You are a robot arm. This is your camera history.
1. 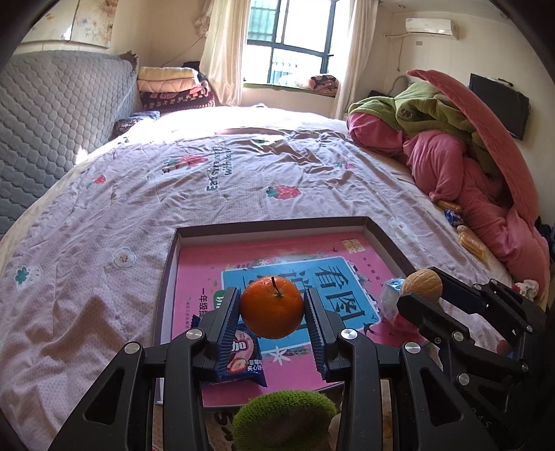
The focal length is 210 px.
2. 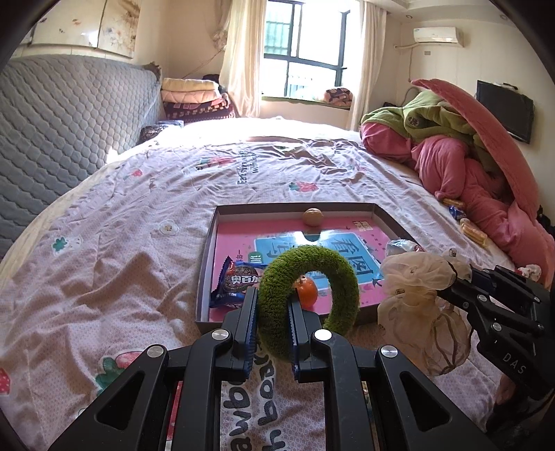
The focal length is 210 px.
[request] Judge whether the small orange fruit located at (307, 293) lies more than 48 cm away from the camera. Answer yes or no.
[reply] No
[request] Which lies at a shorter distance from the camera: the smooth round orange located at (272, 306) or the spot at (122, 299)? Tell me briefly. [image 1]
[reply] Going with the smooth round orange located at (272, 306).
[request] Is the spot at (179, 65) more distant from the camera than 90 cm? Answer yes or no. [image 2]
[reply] Yes
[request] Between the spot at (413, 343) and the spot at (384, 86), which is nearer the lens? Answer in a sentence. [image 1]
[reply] That's the spot at (413, 343).
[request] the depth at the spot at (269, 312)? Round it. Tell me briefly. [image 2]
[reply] Approximately 11 cm.
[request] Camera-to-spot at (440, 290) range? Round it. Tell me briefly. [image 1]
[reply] About 11 cm.
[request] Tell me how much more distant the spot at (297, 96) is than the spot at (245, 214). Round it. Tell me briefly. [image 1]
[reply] 203 cm more distance.
